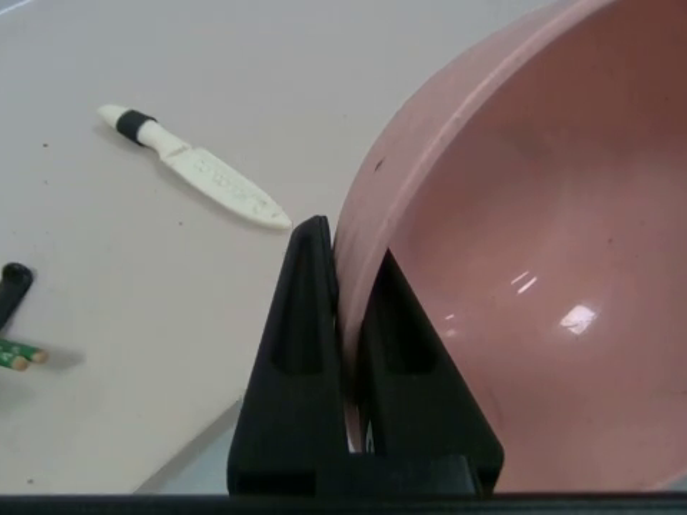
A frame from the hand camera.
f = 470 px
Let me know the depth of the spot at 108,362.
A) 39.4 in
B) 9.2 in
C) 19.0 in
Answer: B) 9.2 in
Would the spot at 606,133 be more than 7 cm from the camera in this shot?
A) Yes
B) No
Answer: A) Yes
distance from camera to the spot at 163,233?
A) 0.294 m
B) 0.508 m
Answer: A) 0.294 m
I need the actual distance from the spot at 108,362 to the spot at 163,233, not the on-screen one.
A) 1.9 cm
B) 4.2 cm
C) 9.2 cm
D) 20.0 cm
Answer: C) 9.2 cm
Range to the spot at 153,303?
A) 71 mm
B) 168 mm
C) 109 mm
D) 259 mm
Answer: D) 259 mm
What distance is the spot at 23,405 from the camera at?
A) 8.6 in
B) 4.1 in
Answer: A) 8.6 in
